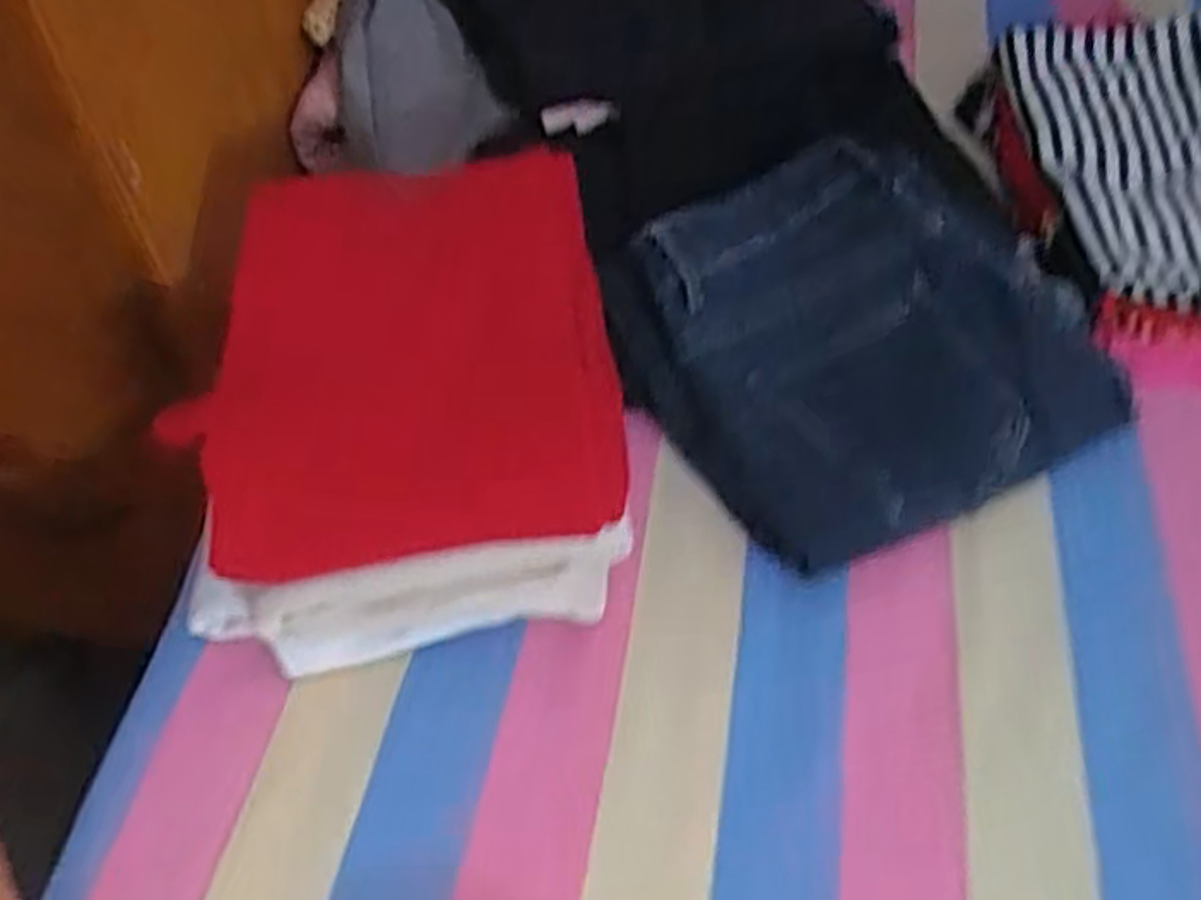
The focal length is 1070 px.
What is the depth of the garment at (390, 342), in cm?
55.1
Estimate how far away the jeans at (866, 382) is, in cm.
62.7
